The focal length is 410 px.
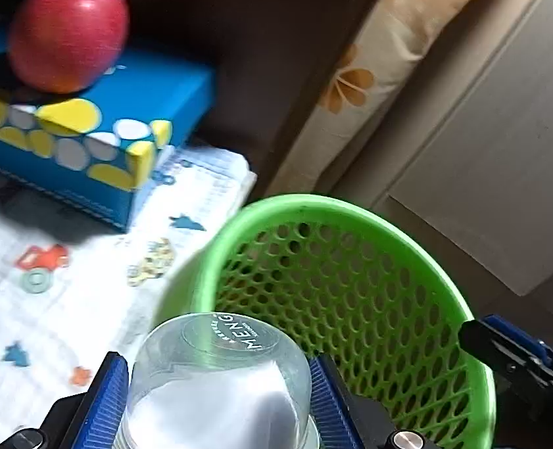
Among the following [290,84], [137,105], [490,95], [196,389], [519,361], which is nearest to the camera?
[196,389]

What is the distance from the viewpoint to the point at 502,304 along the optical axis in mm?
722

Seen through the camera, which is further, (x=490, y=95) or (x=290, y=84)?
(x=490, y=95)

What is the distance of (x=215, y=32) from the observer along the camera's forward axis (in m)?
0.330

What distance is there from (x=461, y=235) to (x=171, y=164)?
1.696ft

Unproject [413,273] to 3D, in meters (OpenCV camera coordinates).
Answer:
(0.129, 0.043, 0.363)

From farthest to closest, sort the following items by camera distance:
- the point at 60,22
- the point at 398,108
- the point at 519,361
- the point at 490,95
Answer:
1. the point at 398,108
2. the point at 490,95
3. the point at 60,22
4. the point at 519,361

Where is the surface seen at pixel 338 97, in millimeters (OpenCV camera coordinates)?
(108, -212, 654)

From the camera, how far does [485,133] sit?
0.539 meters

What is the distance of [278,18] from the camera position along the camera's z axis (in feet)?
1.023

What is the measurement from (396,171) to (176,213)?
0.446 m

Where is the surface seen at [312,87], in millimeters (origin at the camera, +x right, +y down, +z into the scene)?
(35, -125, 356)

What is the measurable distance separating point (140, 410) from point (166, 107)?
223 mm

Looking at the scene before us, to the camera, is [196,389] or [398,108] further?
[398,108]

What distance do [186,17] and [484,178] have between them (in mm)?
493

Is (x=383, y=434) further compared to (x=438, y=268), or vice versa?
(x=438, y=268)

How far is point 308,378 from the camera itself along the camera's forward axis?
0.115 meters

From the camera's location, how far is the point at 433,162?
23.55 inches

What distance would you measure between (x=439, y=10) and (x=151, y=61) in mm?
453

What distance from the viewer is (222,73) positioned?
354mm

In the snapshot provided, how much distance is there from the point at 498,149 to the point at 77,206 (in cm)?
56.6

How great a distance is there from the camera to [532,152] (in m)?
0.525

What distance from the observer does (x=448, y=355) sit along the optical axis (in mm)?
336
